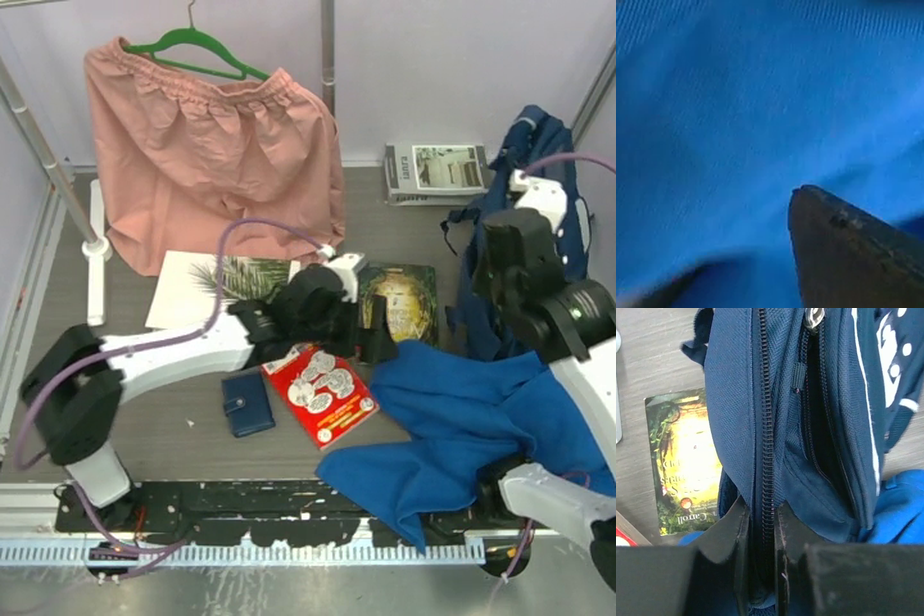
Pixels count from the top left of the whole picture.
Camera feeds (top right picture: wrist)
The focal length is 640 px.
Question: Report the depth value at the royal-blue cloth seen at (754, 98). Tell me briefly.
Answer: Its depth is about 21.8 centimeters.

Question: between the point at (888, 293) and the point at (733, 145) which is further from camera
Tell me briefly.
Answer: The point at (733, 145) lies farther out.

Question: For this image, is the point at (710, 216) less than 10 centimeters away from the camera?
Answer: no

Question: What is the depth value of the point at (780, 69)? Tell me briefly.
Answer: Approximately 22.2 centimeters.

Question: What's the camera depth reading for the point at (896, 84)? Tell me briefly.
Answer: Around 24.3 centimeters.

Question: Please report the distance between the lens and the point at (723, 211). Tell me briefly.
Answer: Somewhere near 21.7 centimeters.

